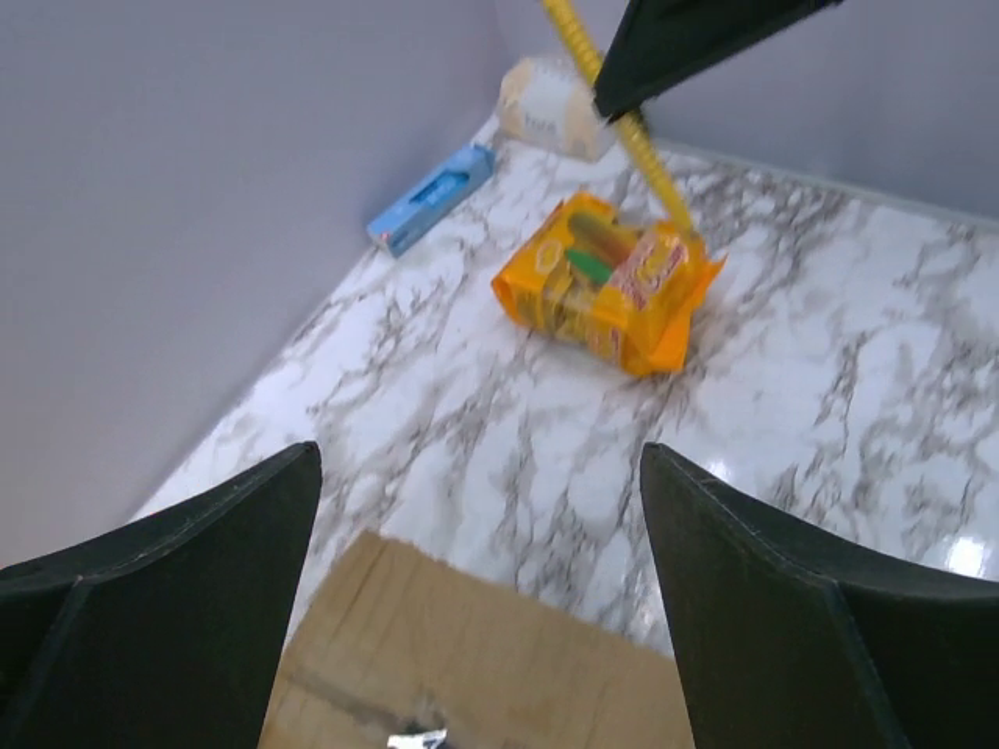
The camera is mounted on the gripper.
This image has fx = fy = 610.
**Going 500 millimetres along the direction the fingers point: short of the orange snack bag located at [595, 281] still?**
no

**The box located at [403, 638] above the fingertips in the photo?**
no

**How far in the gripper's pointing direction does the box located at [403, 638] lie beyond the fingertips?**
15 millimetres

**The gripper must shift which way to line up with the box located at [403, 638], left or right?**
left

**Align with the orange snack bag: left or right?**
right

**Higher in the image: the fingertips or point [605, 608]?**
the fingertips

